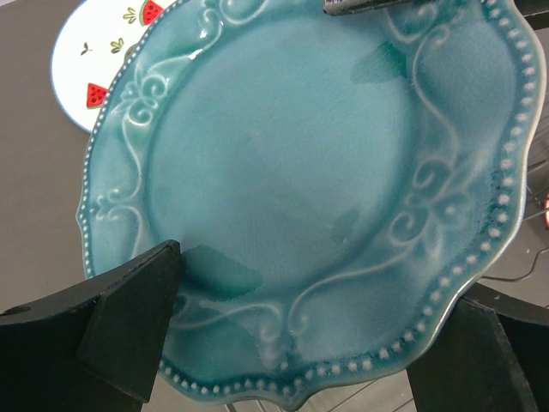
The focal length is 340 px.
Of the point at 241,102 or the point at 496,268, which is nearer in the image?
the point at 241,102

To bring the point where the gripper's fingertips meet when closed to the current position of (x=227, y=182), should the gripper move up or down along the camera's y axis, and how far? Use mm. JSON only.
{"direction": "up", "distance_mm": 30}

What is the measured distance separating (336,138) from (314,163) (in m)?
0.013

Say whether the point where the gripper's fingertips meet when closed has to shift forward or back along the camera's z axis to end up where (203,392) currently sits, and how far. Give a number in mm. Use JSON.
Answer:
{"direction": "back", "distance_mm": 35}

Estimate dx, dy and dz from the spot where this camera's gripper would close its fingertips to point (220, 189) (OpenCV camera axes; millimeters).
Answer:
(-28, -27, 7)

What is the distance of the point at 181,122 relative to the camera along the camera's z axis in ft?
0.576

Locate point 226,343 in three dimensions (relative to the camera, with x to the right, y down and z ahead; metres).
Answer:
(-0.019, 0.051, 0.123)

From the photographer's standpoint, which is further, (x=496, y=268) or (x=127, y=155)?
(x=496, y=268)

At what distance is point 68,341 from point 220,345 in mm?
60

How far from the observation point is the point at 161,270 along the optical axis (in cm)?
12.7

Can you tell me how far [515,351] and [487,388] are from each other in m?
0.016

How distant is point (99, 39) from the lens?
1.333ft

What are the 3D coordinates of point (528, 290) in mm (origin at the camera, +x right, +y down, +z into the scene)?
(244, 82, 323)

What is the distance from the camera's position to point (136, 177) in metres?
0.172

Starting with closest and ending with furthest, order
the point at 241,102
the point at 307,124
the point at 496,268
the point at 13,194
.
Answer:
the point at 307,124 → the point at 241,102 → the point at 496,268 → the point at 13,194

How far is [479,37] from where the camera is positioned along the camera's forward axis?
0.096m

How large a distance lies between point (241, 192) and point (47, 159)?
1.188 ft

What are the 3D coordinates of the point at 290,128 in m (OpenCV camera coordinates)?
(0.005, -0.034, 0.148)

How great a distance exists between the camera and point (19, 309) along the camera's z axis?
0.075m

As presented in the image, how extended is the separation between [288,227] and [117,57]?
381 mm

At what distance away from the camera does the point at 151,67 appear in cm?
17.8

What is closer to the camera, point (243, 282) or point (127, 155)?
point (243, 282)

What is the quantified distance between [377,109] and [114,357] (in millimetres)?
120

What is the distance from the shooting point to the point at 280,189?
14.2cm

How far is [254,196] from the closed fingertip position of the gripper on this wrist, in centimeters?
2.7

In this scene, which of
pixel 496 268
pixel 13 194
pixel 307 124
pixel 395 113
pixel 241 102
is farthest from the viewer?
pixel 13 194

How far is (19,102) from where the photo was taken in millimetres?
413
